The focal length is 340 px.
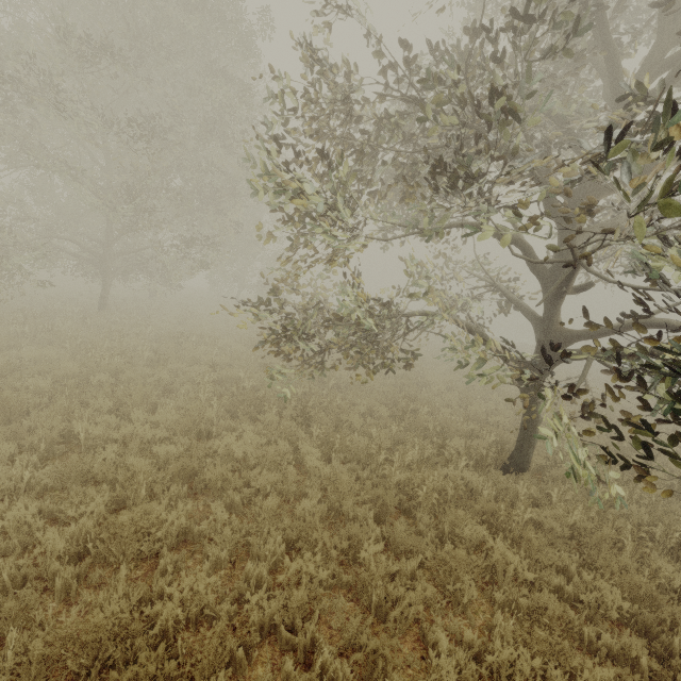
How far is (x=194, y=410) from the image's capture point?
286 inches

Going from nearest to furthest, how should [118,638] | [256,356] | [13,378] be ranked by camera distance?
1. [118,638]
2. [13,378]
3. [256,356]

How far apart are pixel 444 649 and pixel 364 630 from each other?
0.84 m

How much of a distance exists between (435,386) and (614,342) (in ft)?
31.1

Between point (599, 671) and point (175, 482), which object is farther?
point (175, 482)

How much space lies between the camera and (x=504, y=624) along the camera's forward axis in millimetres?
3898

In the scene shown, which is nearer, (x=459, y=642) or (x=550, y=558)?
(x=459, y=642)

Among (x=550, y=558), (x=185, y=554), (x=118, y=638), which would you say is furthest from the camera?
(x=550, y=558)

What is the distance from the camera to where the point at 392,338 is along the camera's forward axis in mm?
7910

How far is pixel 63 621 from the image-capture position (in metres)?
3.41

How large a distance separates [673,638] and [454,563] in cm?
264

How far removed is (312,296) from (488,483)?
529 centimetres

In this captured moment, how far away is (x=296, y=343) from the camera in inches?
287

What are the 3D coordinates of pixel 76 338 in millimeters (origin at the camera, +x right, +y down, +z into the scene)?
(-8318, -50, 10711)

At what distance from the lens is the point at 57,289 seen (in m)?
20.0

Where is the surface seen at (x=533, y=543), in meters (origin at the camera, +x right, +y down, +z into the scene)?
(2.79, 2.93, 4.92)

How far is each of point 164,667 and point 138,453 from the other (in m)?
3.43

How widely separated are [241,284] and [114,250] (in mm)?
10744

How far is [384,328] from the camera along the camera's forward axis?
6434 millimetres

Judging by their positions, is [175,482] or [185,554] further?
[175,482]

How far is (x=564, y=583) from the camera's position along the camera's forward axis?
4699 millimetres

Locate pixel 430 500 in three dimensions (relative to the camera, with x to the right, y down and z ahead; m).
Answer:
(1.48, 2.63, 5.60)

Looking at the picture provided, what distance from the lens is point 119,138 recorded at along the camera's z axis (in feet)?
32.9
